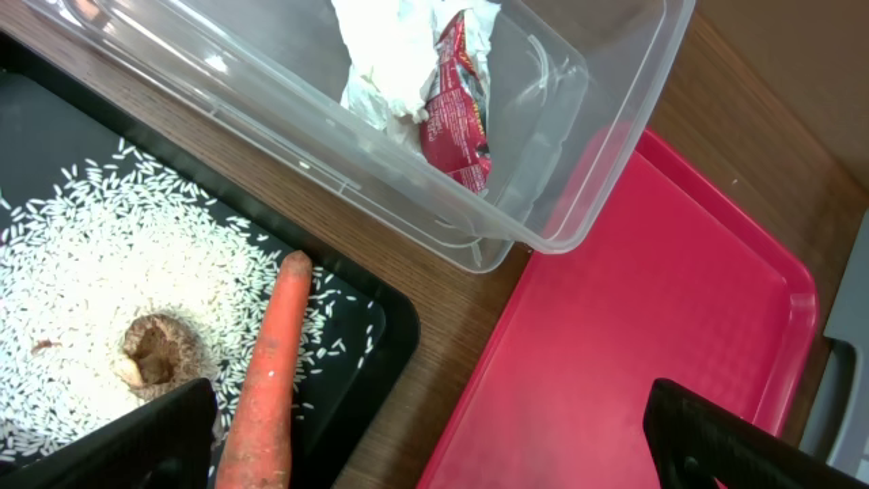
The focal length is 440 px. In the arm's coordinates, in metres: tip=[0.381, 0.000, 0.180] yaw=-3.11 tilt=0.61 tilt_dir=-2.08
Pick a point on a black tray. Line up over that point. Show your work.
Black tray: pixel (56, 113)
Spot straight below the gripper: (329, 316)
Error right in the picture ≈ -0.143 m
Error up in the picture ≈ 0.109 m
Picture right, in the arm's axes = (cos(yaw), sin(yaw)) = (cos(-3.11), sin(-3.11)) = (-1.000, -0.032)
Picture up, in the arm's axes = (-sin(yaw), cos(yaw)) = (0.032, -1.000)
Move = error right * picture right + error up * picture up = -0.143 * (-1.000, -0.032) + 0.109 * (0.032, -1.000) = (0.146, -0.104) m
Goal = tip + move = (0.381, 0.000) + (0.146, -0.104) = (0.527, -0.104) m
Distance to move = sqrt(0.146^2 + (-0.104)^2) = 0.179 m
Already lined up (within 0.02 m)? 0.179 >= 0.02, so no
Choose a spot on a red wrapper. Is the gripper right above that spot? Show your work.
Red wrapper: pixel (454, 140)
Spot straight below the gripper: (329, 316)
Error right in the picture ≈ 0.061 m
Error up in the picture ≈ 0.102 m
Picture right, in the arm's axes = (cos(yaw), sin(yaw)) = (cos(-3.11), sin(-3.11)) = (-1.000, -0.032)
Picture up, in the arm's axes = (-sin(yaw), cos(yaw)) = (0.032, -1.000)
Move = error right * picture right + error up * picture up = 0.061 * (-1.000, -0.032) + 0.102 * (0.032, -1.000) = (-0.058, -0.104) m
Goal = tip + move = (0.381, 0.000) + (-0.058, -0.104) = (0.323, -0.104) m
Distance to move = sqrt((-0.058)^2 + (-0.104)^2) = 0.119 m
Lined up (within 0.02 m)? 0.119 >= 0.02, so no
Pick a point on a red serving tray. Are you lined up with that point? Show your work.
Red serving tray: pixel (676, 300)
Spot straight below the gripper: (329, 316)
Error right in the picture ≈ 0.287 m
Error up in the picture ≈ 0.006 m
Picture right, in the arm's axes = (cos(yaw), sin(yaw)) = (cos(-3.11), sin(-3.11)) = (-1.000, -0.032)
Picture up, in the arm's axes = (-sin(yaw), cos(yaw)) = (0.032, -1.000)
Move = error right * picture right + error up * picture up = 0.287 * (-1.000, -0.032) + 0.006 * (0.032, -1.000) = (-0.287, -0.015) m
Goal = tip + move = (0.381, 0.000) + (-0.287, -0.015) = (0.094, -0.015) m
Distance to move = sqrt((-0.287)^2 + (-0.015)^2) = 0.287 m
Lined up (within 0.02 m)? 0.287 >= 0.02, so no
